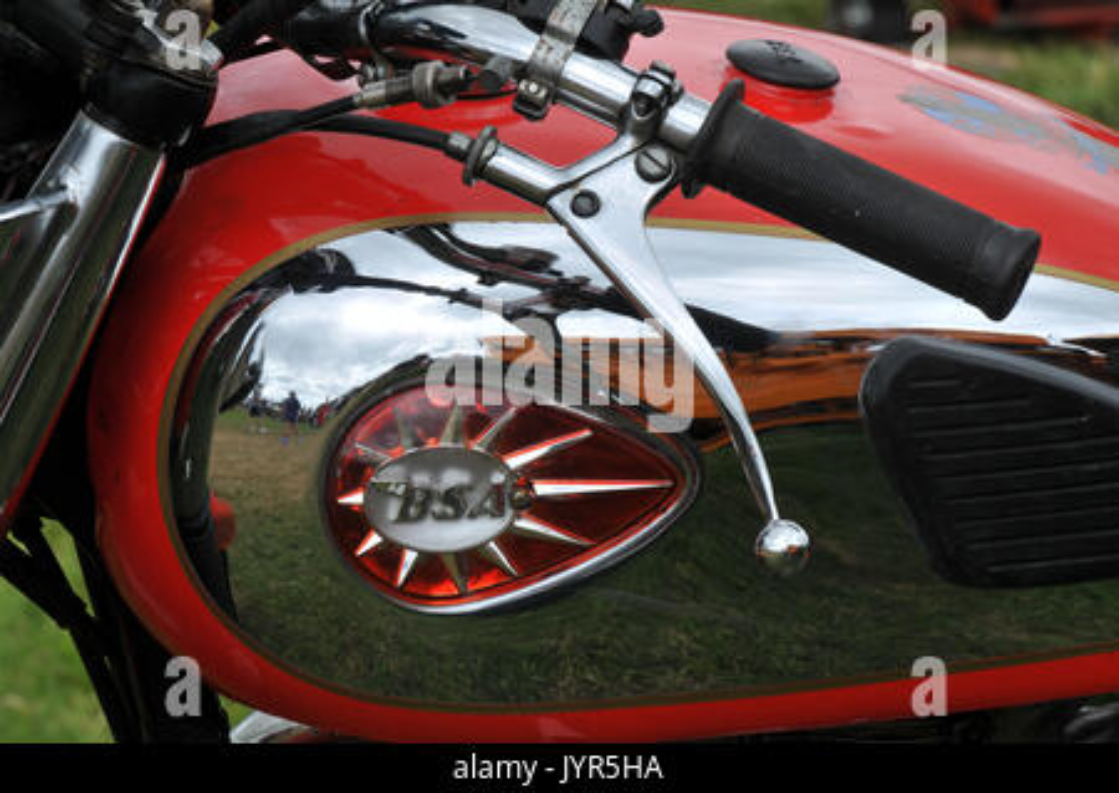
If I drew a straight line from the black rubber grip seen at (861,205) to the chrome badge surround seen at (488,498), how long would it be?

Best guess: 18.8 cm.

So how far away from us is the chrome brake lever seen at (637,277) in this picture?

It's about 70.4 cm away.

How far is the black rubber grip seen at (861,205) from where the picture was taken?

About 68.5 cm from the camera.

